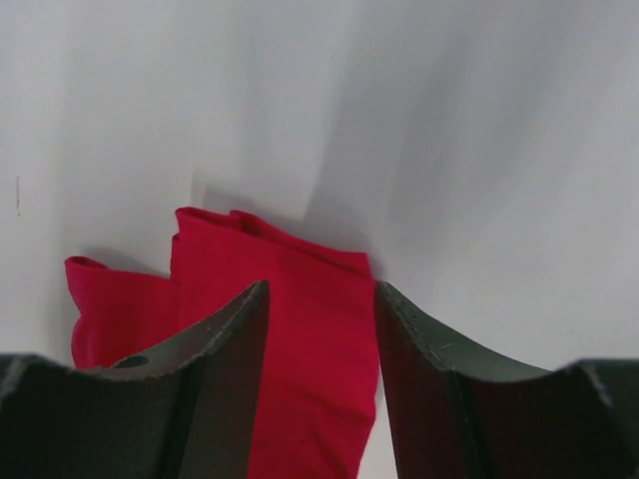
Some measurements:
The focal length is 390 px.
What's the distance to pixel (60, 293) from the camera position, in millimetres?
Around 236 mm

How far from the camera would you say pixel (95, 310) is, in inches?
Around 8.0 in

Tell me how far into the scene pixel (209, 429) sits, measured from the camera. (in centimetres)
Around 7.3 cm

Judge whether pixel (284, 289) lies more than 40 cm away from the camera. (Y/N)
N

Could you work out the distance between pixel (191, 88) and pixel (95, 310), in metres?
Around 0.126 m

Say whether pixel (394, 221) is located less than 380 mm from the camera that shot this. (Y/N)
Y

